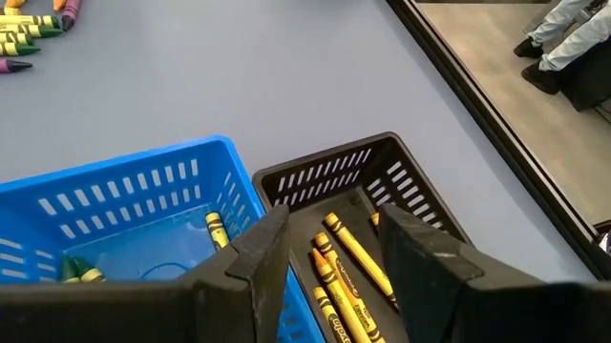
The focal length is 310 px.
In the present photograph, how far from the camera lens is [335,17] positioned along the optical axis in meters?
0.361

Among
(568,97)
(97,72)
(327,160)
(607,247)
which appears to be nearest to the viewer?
(327,160)

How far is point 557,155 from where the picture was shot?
5.625 feet

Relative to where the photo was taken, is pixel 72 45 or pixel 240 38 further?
pixel 240 38

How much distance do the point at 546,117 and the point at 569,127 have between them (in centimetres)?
16.5

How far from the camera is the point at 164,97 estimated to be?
0.242 meters

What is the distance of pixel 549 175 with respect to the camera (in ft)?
1.012

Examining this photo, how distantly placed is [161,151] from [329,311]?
13.4cm

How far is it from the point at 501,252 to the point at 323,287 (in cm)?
16.4

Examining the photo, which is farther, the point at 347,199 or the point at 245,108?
the point at 245,108

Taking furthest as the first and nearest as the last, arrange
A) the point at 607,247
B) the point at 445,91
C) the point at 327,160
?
1. the point at 445,91
2. the point at 607,247
3. the point at 327,160

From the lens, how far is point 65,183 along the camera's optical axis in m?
0.142

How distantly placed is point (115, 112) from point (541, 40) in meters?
2.460

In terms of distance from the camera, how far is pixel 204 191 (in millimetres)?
197

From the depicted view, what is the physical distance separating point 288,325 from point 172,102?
183mm

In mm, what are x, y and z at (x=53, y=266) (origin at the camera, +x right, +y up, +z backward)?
(-131, -50, -161)

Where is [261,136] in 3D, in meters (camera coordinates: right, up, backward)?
(-0.034, 0.027, -0.249)

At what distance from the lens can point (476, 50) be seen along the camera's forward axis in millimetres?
2065

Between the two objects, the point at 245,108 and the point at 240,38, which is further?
the point at 240,38

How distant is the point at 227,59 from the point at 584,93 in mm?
2359

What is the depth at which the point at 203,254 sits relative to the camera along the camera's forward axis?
192mm

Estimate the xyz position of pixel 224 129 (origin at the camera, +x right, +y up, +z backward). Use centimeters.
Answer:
(-6.2, 3.2, -24.3)

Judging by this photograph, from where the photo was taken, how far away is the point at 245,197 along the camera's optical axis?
0.165m
